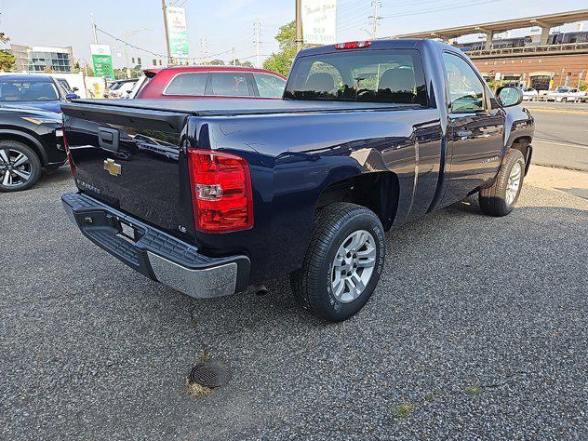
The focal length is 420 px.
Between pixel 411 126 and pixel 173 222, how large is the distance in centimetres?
185

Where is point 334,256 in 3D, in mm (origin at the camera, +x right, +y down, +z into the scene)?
(255, 225, 2619)

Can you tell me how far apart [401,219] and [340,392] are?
1547 millimetres

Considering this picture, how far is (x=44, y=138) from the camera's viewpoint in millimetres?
6325

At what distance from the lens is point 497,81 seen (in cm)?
6249

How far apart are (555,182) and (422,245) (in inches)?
162

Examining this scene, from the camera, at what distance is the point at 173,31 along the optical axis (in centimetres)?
3147

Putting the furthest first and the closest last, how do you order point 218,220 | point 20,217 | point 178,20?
point 178,20 > point 20,217 > point 218,220

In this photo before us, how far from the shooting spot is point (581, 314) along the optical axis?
2962 millimetres

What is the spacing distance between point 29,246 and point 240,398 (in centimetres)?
319

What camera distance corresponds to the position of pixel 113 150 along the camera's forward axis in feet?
8.47

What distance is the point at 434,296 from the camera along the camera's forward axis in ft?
10.6

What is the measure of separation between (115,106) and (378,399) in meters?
2.35

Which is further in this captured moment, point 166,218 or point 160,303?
point 160,303

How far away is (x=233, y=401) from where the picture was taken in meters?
2.18

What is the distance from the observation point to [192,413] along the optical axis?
2.10 metres

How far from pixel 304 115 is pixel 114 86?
77.3 ft

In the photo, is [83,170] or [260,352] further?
[83,170]

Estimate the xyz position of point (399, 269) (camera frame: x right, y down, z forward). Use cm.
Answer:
(94, 43, 370)

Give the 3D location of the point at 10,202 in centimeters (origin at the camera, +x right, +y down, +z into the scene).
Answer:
(-392, -25, 577)

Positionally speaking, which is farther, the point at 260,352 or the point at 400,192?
the point at 400,192

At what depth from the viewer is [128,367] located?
8.02ft

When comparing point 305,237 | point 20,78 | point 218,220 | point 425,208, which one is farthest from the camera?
point 20,78
